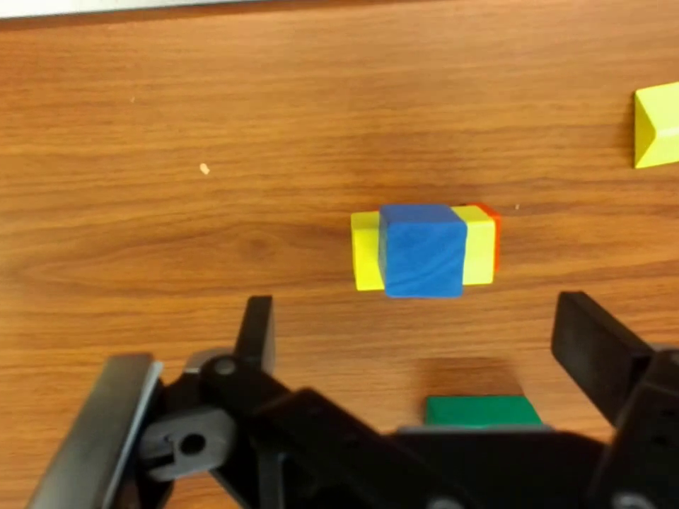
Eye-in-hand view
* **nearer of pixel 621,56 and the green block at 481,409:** pixel 621,56
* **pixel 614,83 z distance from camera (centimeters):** 26
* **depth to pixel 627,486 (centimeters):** 7
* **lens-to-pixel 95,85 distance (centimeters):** 26
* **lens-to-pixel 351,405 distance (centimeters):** 32
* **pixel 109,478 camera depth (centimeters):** 8
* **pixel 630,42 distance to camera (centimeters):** 25
